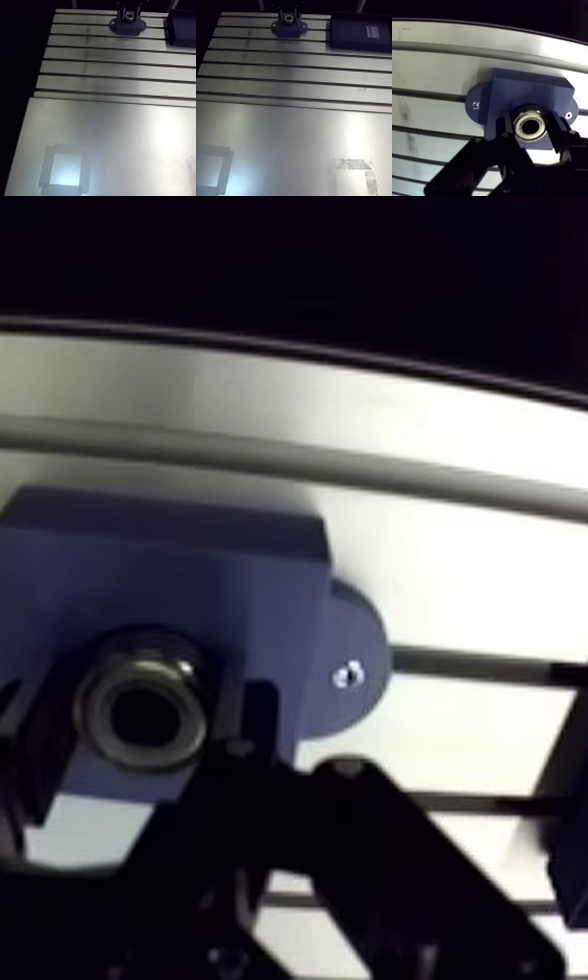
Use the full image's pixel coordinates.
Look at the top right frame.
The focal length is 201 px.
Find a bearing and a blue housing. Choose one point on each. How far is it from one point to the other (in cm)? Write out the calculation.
Bearing: pixel (528, 126), depth ≈ 17.7 cm
Blue housing: pixel (525, 91), depth ≈ 17.0 cm
Gap across the image ≈ 3.2 cm
Depth gap = 17.7 - 17.0 = 0.7 cm
Distance = √(gap across the image² + depth gap²) = √(3.2² + 0.7²) = 3.3 cm
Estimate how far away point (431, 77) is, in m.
0.188
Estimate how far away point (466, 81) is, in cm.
19.2
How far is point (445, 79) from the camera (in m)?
0.190
